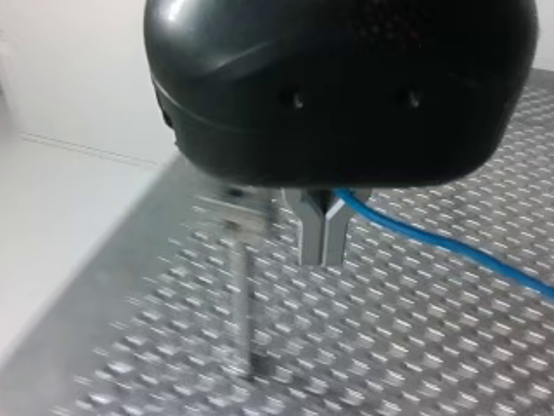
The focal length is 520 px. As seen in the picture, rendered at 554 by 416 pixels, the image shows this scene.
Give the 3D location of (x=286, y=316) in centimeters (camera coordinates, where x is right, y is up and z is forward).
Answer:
(0.6, -6.9, 33.4)

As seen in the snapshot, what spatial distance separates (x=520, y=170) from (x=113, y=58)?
1.197m

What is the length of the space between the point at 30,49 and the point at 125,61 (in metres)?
0.300

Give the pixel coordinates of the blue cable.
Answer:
(470, 255)

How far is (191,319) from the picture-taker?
0.330 m

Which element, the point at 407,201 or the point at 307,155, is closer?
the point at 307,155

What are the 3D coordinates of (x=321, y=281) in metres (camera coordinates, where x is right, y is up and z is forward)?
(0.030, -0.051, 0.361)

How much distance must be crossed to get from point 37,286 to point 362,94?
1326 millimetres

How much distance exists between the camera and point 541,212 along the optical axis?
1.409ft

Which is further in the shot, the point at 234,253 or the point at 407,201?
the point at 407,201

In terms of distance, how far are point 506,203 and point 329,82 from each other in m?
0.402

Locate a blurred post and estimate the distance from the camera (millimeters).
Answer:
(243, 293), 264 millimeters

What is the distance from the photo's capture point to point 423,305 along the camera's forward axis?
0.345 metres

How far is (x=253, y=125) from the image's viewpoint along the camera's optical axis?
0.274 feet

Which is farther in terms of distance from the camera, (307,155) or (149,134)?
(149,134)

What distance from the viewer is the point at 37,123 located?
1650mm

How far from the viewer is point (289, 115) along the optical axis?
0.082m

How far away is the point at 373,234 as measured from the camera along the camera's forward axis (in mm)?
399

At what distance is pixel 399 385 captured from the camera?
29.9 centimetres
